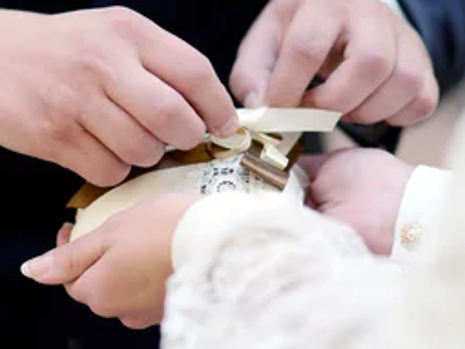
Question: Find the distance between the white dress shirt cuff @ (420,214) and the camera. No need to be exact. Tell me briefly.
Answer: Its depth is about 46in.

